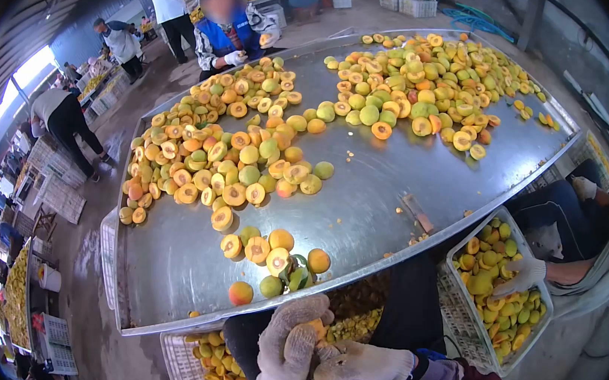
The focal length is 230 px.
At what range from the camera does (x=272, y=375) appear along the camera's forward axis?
196 millimetres

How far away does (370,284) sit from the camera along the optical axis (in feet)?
2.559

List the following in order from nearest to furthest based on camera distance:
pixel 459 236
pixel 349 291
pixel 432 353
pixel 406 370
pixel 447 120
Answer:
pixel 406 370 → pixel 432 353 → pixel 459 236 → pixel 447 120 → pixel 349 291

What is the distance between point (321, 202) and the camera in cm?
62.2

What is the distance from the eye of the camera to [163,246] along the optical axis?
63.4 cm

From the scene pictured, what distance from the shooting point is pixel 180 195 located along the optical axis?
68.0 centimetres

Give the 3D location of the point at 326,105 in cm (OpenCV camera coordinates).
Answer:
(7.3, -29.1, 74.8)

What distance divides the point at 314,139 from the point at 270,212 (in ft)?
1.176

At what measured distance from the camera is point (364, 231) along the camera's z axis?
0.558m

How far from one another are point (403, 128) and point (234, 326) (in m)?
0.775

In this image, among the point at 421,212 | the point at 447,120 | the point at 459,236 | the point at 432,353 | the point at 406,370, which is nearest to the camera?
the point at 406,370

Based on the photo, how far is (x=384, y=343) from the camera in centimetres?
41.3

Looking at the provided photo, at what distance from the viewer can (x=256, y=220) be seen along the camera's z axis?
632 mm

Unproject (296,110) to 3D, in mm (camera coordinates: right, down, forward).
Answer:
(-33, -308, 852)

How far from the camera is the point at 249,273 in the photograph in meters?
0.549

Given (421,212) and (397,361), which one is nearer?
(397,361)

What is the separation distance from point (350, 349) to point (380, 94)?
75.7 centimetres

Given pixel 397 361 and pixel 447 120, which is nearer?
pixel 397 361

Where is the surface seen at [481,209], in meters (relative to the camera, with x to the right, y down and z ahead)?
(0.465, 0.046, 0.468)

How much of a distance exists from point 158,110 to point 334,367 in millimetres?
1324

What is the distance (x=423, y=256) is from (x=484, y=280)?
0.353m

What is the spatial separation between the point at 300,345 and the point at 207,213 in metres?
0.575

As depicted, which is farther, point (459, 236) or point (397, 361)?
point (459, 236)
